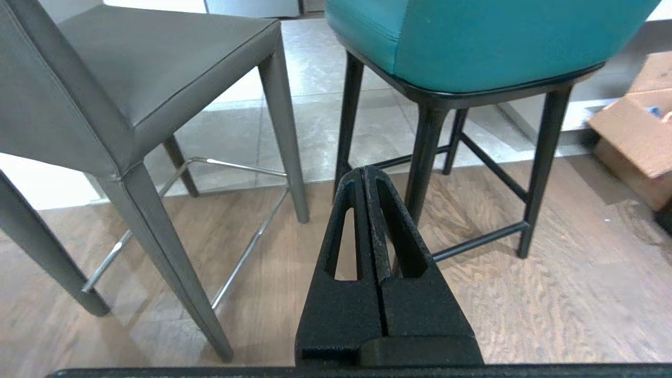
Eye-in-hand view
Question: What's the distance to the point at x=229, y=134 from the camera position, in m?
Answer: 1.338 meters.

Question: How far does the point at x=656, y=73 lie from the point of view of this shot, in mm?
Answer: 1014 millimeters.

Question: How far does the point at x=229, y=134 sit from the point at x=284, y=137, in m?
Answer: 0.657 meters.

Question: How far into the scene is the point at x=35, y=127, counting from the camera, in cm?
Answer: 33.3 centimeters.

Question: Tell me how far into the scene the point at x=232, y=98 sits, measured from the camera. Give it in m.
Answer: 1.532 meters.

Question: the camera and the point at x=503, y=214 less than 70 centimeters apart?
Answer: Nope.

